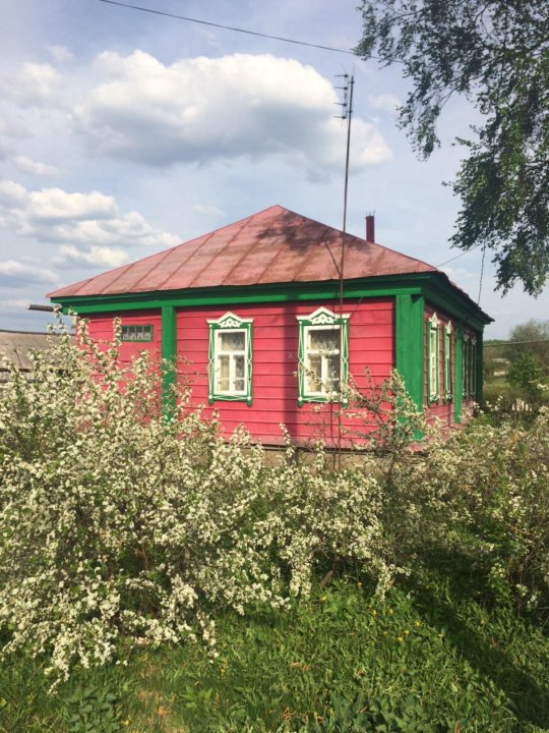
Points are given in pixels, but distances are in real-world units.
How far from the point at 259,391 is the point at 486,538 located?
6.00 metres

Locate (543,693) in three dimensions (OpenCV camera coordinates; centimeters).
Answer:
(199, 242, 403)

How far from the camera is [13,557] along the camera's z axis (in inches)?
165

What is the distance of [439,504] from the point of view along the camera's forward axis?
5.50 metres

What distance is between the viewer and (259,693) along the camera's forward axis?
3977 mm

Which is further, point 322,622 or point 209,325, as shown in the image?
point 209,325

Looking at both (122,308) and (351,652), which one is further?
(122,308)

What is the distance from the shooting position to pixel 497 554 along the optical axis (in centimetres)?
513

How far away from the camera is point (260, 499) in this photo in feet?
19.0

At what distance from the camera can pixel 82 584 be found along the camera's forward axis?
4.00m

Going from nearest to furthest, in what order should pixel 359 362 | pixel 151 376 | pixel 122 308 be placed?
pixel 151 376, pixel 359 362, pixel 122 308

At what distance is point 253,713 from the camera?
148 inches

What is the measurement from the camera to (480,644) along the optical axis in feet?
15.3

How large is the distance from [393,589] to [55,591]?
317cm

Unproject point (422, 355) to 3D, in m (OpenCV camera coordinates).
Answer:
(2.71, -0.20, 9.96)

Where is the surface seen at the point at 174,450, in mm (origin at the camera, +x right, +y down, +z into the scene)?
(-900, 754, 4883)

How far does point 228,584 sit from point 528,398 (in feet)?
62.7

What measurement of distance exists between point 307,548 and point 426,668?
1358 mm

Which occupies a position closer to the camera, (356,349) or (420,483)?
(420,483)

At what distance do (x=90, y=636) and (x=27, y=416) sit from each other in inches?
68.1

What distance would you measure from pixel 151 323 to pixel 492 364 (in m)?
24.7

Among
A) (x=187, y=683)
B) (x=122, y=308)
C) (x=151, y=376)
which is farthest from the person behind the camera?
(x=122, y=308)

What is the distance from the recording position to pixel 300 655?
4516mm
